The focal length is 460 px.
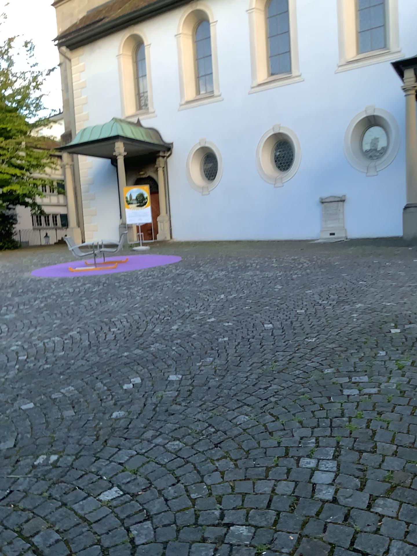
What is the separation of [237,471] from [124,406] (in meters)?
1.14

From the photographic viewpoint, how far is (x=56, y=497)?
2.11 meters

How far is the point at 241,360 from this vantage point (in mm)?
3738

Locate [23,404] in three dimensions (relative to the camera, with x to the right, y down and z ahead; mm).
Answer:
(-1287, 925, 3234)

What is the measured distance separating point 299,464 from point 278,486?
0.19m

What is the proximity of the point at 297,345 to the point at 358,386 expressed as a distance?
41.6 inches

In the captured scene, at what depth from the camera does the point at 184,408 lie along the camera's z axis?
2.93m

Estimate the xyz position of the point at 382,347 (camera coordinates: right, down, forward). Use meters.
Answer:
(1.36, 0.59, 3.60)

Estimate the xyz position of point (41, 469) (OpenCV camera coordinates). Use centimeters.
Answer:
(-85, 101, 236)

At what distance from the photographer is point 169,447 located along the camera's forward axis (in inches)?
96.2

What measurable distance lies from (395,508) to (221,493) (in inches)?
27.5

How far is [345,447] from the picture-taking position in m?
2.23

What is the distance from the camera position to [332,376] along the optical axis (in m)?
3.17

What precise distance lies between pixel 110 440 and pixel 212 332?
2207 millimetres

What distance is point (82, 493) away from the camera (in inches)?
83.5

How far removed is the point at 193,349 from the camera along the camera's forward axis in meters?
4.17

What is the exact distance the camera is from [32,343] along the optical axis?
480 centimetres
